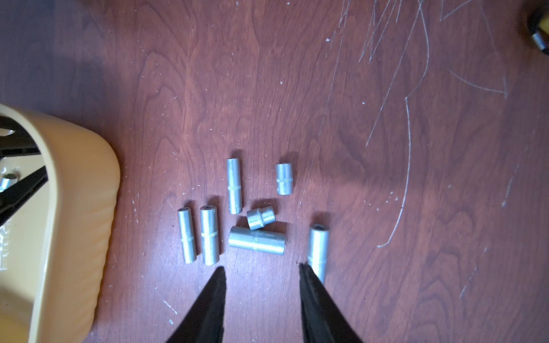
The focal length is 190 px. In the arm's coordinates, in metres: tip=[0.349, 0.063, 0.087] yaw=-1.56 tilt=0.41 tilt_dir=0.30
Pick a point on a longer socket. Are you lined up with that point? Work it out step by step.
Longer socket: at (262, 241)
Spot straight below the gripper: (278, 224)
Gap right in the image ≈ -0.013 m
Gap up in the image ≈ -0.010 m
Image right, in the arm's axes = (cos(yaw), sin(yaw)) = (cos(-1.56), sin(-1.56)) = (0.011, -1.000)
Image up, in the arm's axes = (-sin(yaw), cos(yaw)) = (1.000, 0.011)
Move = gap right × image right + gap up × image up = -0.013 × (0.011, -1.000) + (-0.010) × (1.000, 0.011) = (-0.010, 0.013) m
Target = tip + move = (0.349, 0.063) + (-0.010, 0.013) = (0.339, 0.076) m
Distance to move = √((-0.010)² + 0.013²) = 0.016 m
Lined up (within 0.02 m)? 0.016 < 0.02, so yes
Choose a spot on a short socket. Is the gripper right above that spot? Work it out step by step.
Short socket: at (260, 216)
Spot straight below the gripper: (278, 224)
Gap right in the image ≈ -0.015 m
Gap up in the image ≈ 0.009 m
Image right, in the arm's axes = (cos(yaw), sin(yaw)) = (cos(-1.56), sin(-1.56)) = (0.011, -1.000)
Image up, in the arm's axes = (-sin(yaw), cos(yaw)) = (1.000, 0.011)
Move = gap right × image right + gap up × image up = -0.015 × (0.011, -1.000) + 0.009 × (1.000, 0.011) = (0.009, 0.015) m
Target = tip + move = (0.349, 0.063) + (0.009, 0.015) = (0.358, 0.078) m
Distance to move = √(0.009² + 0.015²) = 0.017 m
Lined up (within 0.02 m)? 0.017 < 0.02, so yes
